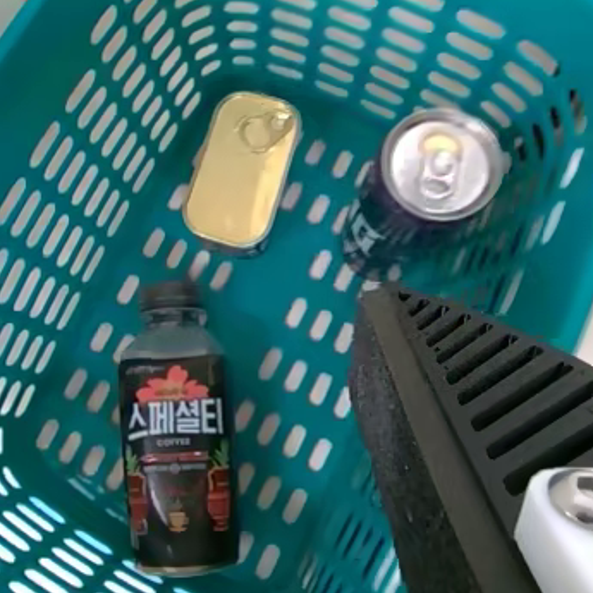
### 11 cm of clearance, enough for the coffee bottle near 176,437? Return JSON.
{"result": true}

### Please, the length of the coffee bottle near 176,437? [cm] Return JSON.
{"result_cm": 15.8}

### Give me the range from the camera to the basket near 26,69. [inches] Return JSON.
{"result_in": 11.7}

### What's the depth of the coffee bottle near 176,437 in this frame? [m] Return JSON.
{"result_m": 0.368}

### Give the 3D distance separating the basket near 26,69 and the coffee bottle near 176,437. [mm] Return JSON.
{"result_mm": 207}

